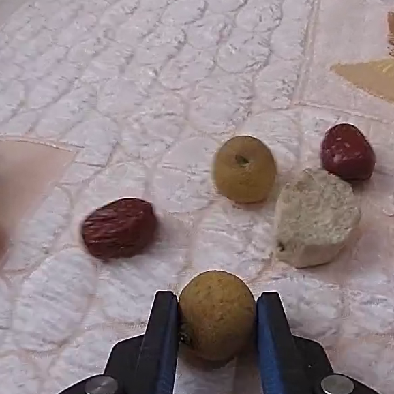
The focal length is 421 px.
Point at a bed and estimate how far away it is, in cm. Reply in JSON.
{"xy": [138, 43], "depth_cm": 25.2}
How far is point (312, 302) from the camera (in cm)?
13.0
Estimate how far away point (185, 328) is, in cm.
11.4
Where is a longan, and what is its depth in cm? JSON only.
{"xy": [217, 314], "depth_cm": 11.1}
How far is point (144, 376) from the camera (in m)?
0.083
